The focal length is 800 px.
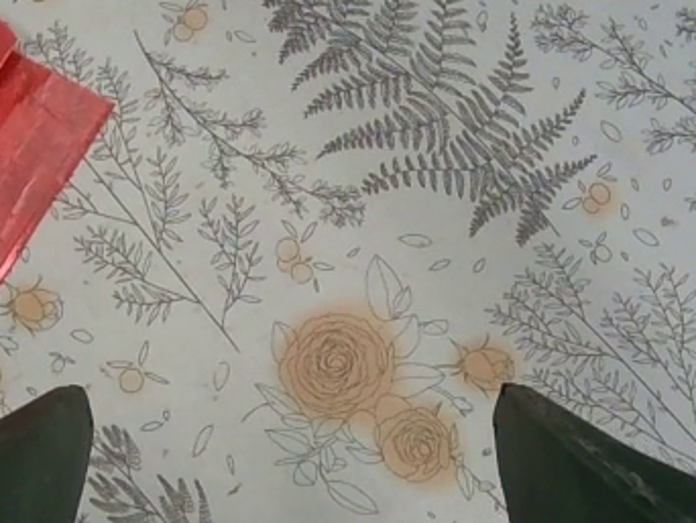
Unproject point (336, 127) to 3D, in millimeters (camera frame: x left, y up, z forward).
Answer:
(5, 53, 323)

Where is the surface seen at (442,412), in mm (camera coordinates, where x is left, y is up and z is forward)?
(-35, -56, 298)

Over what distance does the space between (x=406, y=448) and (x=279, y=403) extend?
0.049m

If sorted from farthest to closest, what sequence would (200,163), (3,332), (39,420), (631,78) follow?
1. (631,78)
2. (200,163)
3. (3,332)
4. (39,420)

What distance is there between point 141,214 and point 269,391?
8.5cm

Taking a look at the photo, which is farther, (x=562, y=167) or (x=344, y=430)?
(x=562, y=167)

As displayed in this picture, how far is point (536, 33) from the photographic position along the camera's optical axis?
33.9 cm

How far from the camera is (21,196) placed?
0.307 meters

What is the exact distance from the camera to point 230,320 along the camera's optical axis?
11.87 inches

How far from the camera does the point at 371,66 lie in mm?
331

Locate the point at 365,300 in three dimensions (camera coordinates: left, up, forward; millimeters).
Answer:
(-6, -15, 307)

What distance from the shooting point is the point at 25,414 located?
124 millimetres

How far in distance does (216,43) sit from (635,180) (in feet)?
0.581

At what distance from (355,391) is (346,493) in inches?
1.47

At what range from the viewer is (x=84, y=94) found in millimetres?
319

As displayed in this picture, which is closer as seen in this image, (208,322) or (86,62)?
(208,322)

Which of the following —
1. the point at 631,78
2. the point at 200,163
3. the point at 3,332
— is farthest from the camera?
the point at 631,78

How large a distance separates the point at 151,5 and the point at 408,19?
0.106 metres

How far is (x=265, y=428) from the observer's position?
0.292 m

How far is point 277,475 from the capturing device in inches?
11.36

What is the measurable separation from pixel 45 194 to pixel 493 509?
0.208 m

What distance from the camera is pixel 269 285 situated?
0.306m
